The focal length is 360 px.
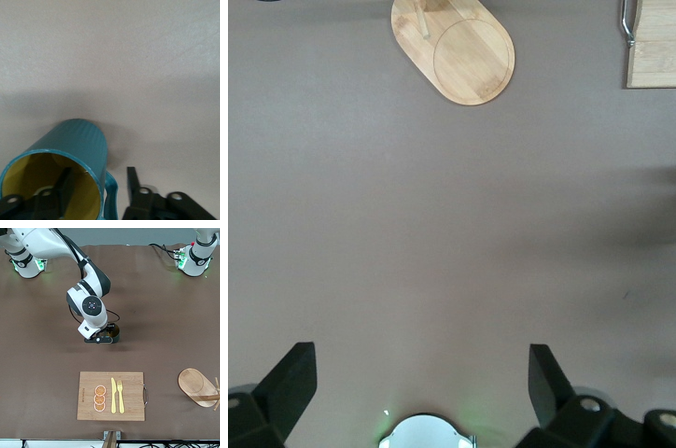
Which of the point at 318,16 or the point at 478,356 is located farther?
the point at 478,356

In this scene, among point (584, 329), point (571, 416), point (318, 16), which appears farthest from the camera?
point (584, 329)

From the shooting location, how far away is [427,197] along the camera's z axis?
2.063 ft

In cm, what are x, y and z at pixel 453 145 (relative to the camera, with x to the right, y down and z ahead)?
(0.2, -13.2, 61.0)

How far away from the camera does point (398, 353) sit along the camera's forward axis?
2.274ft

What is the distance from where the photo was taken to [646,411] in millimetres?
719

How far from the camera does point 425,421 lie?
2.327 ft

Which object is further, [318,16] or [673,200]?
[673,200]

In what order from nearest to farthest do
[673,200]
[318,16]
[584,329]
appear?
[318,16], [673,200], [584,329]

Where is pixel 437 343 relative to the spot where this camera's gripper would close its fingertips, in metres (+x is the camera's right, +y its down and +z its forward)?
(-0.014, 0.165, 0.525)

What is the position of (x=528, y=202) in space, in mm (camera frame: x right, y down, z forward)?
(133, -36, 630)

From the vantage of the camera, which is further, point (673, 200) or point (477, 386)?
point (477, 386)

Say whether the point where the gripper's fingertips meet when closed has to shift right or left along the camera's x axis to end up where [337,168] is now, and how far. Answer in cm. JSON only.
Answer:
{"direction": "left", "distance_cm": 18.3}

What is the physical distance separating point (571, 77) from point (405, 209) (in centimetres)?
35.0

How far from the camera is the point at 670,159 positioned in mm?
615

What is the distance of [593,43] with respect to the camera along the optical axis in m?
0.58

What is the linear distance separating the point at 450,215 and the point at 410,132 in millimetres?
155

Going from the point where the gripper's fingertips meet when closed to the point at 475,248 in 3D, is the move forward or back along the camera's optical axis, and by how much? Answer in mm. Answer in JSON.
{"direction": "forward", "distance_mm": 485}

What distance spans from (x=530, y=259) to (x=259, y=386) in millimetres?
574

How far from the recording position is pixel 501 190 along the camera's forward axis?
2.053ft

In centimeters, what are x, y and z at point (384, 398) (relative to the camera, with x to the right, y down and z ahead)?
(-13.6, 35.1, 71.5)

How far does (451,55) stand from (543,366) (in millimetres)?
545

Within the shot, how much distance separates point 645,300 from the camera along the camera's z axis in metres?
0.67

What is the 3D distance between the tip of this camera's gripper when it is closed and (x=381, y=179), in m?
0.49

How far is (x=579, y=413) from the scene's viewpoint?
0.332 feet
